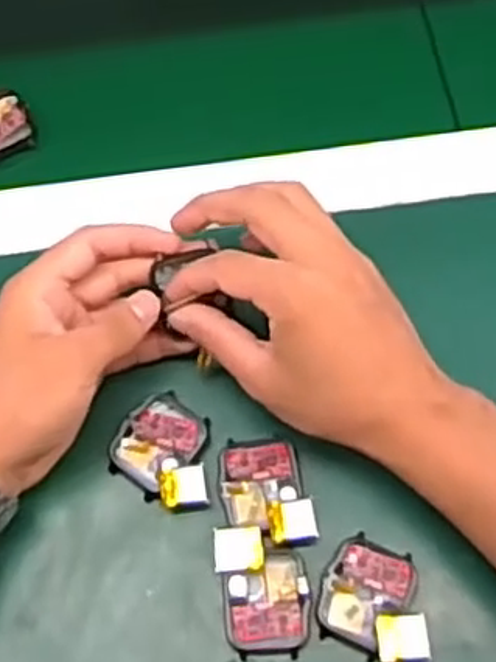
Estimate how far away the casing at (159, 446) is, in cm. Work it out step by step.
Endpoints: (192, 410), (129, 481)
Physical size ≈ 4.7 cm
Size in the image = √((192 − 129)² + (481 − 410)²) = 95 px
Focal length ≈ 950 px
Depth = focal length × physical size / size in the image = 950 × 4.7 / 95 = 47.0 cm
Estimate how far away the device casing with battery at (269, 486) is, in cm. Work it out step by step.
Endpoints: (277, 439), (277, 545)
Physical size ≈ 5.1 cm
Size in the image = 545 − 439 = 106 px
Depth = focal length × physical size / size in the image = 950 × 5.1 / 106 = 45.7 cm
